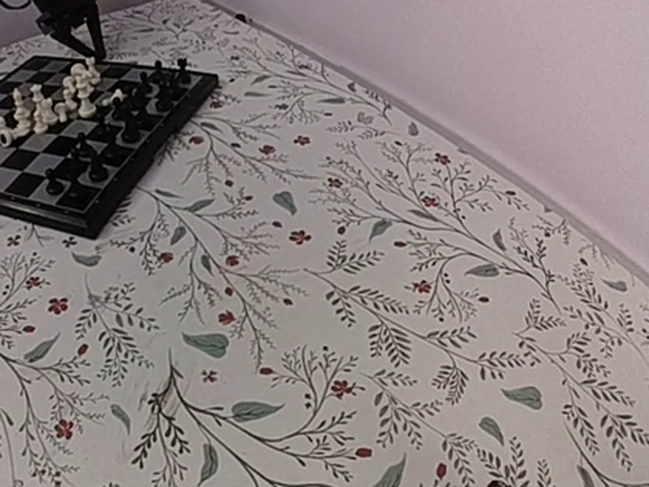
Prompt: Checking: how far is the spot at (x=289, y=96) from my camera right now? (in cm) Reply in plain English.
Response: The spot at (x=289, y=96) lies at roughly 60cm from the camera.

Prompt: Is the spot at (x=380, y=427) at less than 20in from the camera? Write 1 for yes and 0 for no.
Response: 1

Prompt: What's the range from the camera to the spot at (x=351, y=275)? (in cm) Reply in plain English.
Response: The depth of the spot at (x=351, y=275) is 41cm.

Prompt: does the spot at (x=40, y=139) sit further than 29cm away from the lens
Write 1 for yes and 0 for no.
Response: 1

